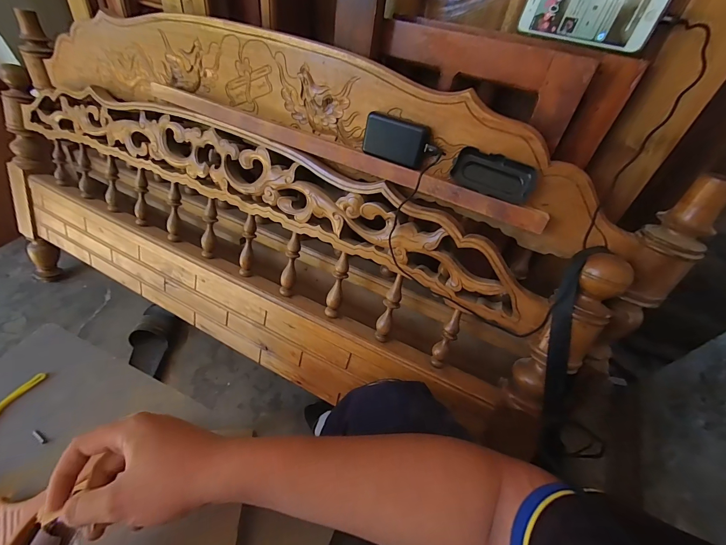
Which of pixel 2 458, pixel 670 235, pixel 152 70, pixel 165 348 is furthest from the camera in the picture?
pixel 165 348

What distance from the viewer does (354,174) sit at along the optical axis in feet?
1.822

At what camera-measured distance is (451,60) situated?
46.2 cm

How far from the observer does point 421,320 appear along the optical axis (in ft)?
2.354

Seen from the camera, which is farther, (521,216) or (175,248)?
(175,248)

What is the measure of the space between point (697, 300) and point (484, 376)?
769 millimetres

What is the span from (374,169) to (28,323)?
3.809 ft

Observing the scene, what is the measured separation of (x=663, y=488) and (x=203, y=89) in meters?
1.171

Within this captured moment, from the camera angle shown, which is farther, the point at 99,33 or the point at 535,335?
the point at 99,33

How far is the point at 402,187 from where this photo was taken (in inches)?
19.72

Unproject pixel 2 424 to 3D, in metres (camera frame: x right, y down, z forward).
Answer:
(-0.401, 0.169, 0.353)

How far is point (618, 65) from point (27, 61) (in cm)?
122.8

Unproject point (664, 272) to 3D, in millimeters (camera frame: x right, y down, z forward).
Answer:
(393, 0, 413)

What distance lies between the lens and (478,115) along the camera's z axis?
17.19 inches

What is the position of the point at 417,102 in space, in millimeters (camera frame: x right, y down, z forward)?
(79, -245, 457)

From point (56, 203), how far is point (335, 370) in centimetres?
88.4

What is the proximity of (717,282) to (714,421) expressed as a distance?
21.58 inches

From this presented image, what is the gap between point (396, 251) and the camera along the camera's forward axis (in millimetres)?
521

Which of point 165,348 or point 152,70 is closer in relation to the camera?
point 152,70

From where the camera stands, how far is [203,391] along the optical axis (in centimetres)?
84.8

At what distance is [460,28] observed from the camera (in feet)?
1.498

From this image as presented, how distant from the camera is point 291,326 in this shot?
64.1cm

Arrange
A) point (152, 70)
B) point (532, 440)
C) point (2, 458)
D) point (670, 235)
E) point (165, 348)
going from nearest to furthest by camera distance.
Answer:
point (2, 458), point (670, 235), point (532, 440), point (152, 70), point (165, 348)
